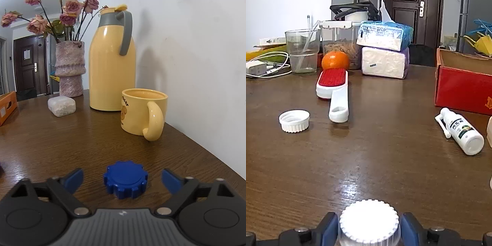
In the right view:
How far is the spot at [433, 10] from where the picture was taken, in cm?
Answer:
~437 cm
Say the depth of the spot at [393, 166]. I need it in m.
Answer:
~0.27 m
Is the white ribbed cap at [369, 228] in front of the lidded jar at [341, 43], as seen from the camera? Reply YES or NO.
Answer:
YES
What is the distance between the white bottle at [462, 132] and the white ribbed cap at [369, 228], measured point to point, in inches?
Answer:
~8 in
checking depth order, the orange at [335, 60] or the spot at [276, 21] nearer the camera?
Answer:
the orange at [335, 60]
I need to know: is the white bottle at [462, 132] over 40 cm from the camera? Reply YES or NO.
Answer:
NO
